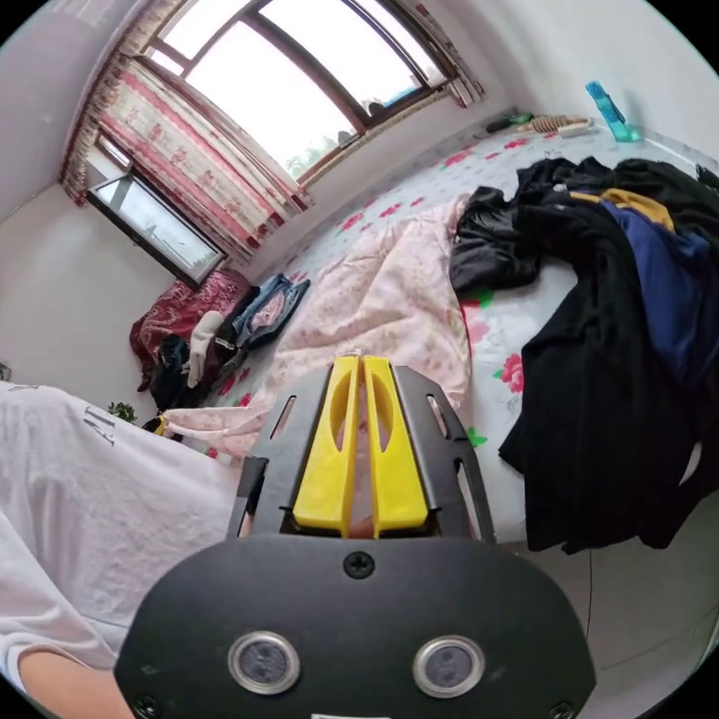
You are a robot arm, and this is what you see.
Query: Determine whether the point at x=577, y=388 is located at a distance greater than 0.46 meters from the camera.
Result: No.
Query: Please identify which of the point at x=307, y=282 and the point at x=171, y=183 is nearest the camera. Use a full sentence.
Result: The point at x=307, y=282 and the point at x=171, y=183 differ in depth, and the closer of them is the point at x=307, y=282.
Query: What's the camera's distance to the point at x=176, y=304? Use a full sentence.
Result: The z-distance from the camera to the point at x=176, y=304 is 1.79 meters.
Query: If I drew a straight line from the point at x=171, y=183 to the point at x=307, y=282, how long would it be? Use a full sentence.
Result: The 3D distance between the point at x=171, y=183 and the point at x=307, y=282 comes to 1.68 meters.
Query: Report the depth value at the point at x=185, y=398. Use a full sentence.
Result: The image puts the point at x=185, y=398 at a depth of 1.30 meters.
